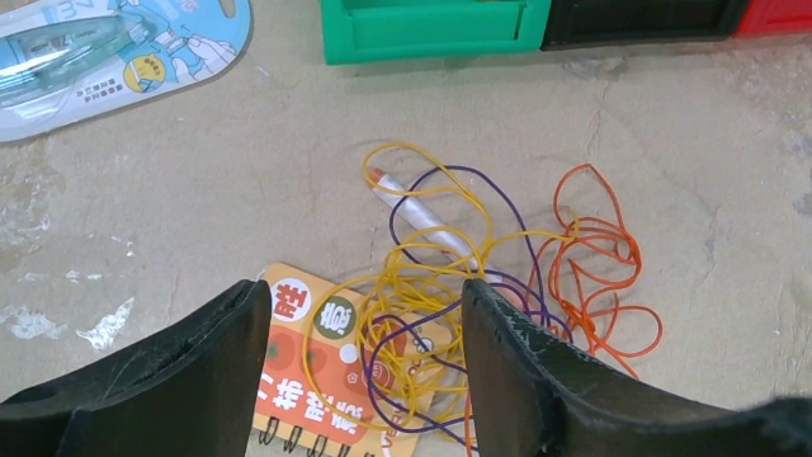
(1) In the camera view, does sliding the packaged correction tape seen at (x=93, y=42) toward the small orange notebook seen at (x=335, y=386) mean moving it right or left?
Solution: right
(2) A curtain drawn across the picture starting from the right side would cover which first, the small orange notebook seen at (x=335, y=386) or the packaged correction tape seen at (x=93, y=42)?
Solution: the small orange notebook
